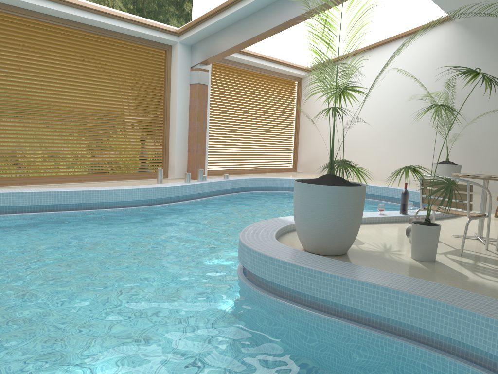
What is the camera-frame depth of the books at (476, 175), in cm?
480.2
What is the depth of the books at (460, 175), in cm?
487.7
